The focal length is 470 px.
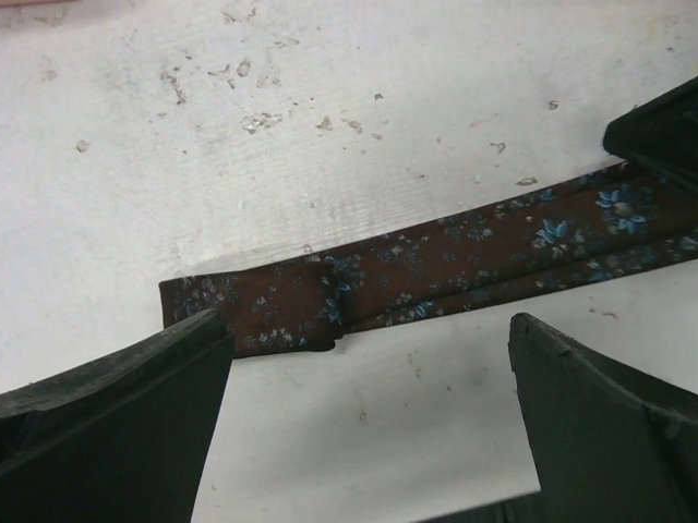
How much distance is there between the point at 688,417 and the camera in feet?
0.211

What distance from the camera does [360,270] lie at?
0.796ft

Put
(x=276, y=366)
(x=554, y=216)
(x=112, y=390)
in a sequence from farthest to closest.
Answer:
(x=276, y=366) > (x=554, y=216) > (x=112, y=390)

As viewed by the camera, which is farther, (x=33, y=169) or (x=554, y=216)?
(x=33, y=169)

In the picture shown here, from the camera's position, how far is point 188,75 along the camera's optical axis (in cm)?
27.0

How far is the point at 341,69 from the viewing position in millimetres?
261

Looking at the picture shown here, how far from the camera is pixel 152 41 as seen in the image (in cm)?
27.3

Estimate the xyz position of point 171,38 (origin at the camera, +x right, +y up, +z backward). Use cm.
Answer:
(-9.9, 12.5, -27.2)

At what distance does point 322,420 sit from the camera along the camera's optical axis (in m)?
0.247

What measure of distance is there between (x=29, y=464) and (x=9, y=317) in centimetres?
24.4

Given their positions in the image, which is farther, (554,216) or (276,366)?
(276,366)

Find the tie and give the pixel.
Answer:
(447,256)

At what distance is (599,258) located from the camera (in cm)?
23.2

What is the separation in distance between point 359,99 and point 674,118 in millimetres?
151

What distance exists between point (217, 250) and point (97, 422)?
0.594ft

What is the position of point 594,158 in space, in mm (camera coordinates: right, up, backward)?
(132, 55, -243)

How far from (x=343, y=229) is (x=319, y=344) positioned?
0.206 ft

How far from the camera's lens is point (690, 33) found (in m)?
0.243
